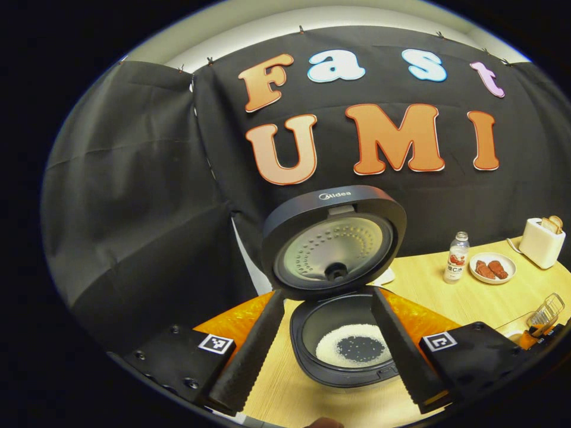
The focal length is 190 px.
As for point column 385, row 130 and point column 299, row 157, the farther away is point column 299, row 157.
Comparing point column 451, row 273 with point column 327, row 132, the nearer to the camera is point column 451, row 273.
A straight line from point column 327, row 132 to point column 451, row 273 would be 0.714 m long.
